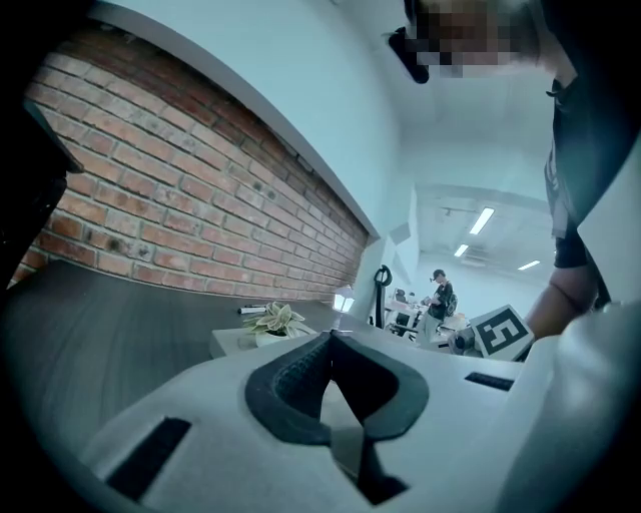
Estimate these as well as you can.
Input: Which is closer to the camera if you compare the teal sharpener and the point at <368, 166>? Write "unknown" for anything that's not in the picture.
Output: unknown
Input: is the point at <406, 224> further away than 300 cm from cam
True or false?
Output: false
Input: Which is more close to camera, the point at <325, 197> or the point at <252, 149>?
Output: the point at <252, 149>
